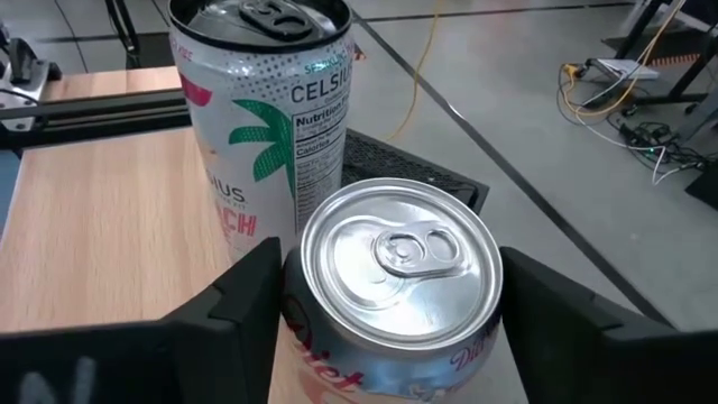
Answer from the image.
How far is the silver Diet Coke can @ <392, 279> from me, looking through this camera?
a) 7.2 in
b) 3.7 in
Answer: b
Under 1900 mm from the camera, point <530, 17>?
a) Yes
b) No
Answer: b
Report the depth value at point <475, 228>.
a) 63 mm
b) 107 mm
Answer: b
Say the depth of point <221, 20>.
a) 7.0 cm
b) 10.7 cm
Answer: b
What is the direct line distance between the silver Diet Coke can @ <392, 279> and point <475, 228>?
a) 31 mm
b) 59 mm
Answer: a
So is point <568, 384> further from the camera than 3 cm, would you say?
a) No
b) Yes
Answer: b
